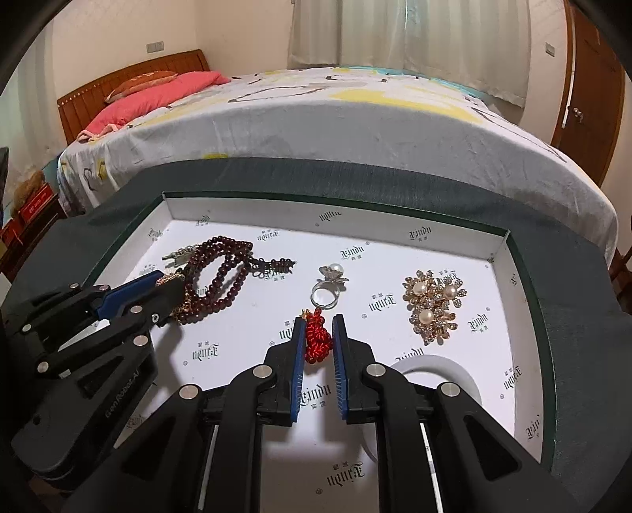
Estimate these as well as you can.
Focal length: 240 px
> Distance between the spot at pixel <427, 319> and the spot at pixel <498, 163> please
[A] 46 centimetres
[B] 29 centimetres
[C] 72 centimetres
[B]
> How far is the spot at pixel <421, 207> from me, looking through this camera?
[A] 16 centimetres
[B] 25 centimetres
[B]
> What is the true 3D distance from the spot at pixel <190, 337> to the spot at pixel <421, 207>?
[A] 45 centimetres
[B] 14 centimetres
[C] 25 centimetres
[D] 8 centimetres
[C]
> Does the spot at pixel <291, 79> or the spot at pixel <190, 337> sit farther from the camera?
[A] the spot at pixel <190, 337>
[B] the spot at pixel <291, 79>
[B]
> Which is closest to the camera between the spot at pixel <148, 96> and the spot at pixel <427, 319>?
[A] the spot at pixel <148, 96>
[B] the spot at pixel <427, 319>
[B]
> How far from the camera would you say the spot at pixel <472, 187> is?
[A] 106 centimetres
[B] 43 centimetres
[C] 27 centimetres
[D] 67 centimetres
[C]
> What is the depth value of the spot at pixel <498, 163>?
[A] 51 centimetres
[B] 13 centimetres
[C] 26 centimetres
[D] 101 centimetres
[C]
